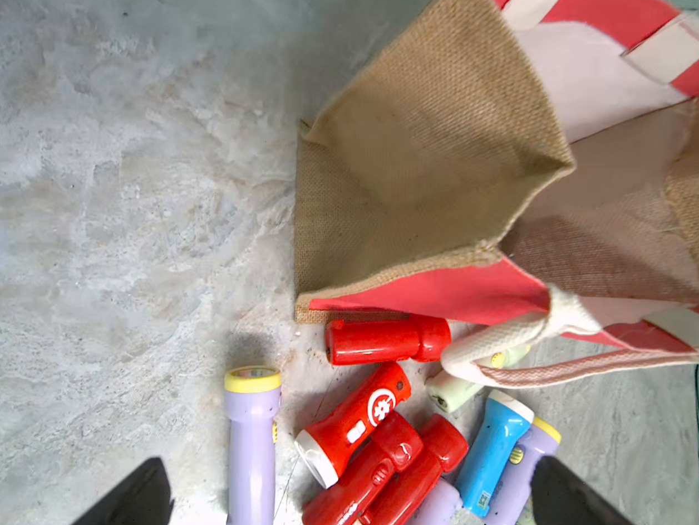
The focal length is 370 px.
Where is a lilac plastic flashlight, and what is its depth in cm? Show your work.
Location: (253, 383)
Edges: (230, 453), (274, 454)
Span in pixels = √((274 - 230)² + (454 - 453)²) = 44 px
Physical span ≈ 3.5 cm
Depth = focal length × physical span / span in pixels = 370 × 3.5 / 44 = 29.4 cm
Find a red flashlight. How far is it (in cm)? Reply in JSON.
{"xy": [394, 446], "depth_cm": 33.6}
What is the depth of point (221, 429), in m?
0.32
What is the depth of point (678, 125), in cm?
26.9
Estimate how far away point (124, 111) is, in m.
0.31
